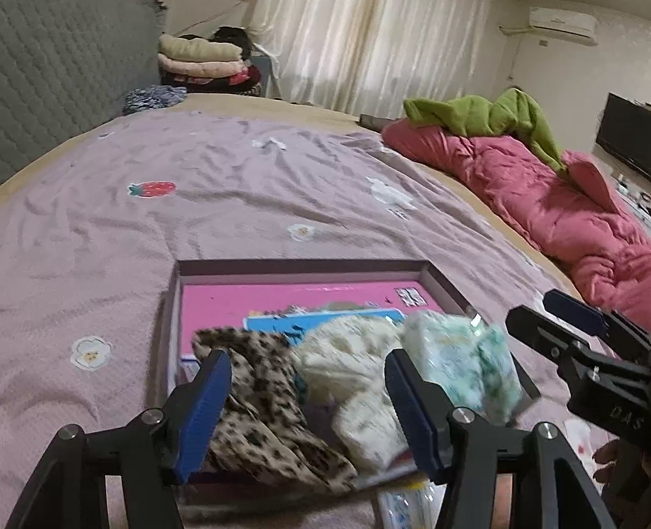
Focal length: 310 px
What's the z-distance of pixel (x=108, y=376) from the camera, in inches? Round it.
7 inches from the camera.
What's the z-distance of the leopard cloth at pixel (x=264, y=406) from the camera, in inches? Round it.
6 inches from the camera.
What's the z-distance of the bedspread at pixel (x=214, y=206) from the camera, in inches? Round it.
16 inches from the camera.
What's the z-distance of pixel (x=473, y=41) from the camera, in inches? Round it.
90 inches from the camera.
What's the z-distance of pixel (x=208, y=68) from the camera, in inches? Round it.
53 inches from the camera.
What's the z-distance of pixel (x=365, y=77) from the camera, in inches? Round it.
95 inches from the camera.
